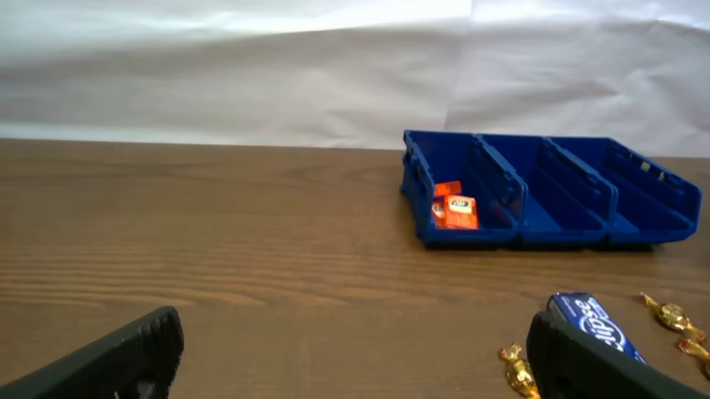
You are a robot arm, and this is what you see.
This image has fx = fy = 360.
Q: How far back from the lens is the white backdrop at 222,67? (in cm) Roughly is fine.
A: Around 54 cm.
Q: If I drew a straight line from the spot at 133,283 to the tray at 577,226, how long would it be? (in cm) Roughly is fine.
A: approx 48 cm
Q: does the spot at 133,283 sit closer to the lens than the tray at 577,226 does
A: Yes
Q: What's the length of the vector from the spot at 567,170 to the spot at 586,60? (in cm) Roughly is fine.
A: I get 24 cm.
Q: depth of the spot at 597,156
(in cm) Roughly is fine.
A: Maybe 50 cm.
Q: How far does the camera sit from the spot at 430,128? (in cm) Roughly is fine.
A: That's 61 cm.
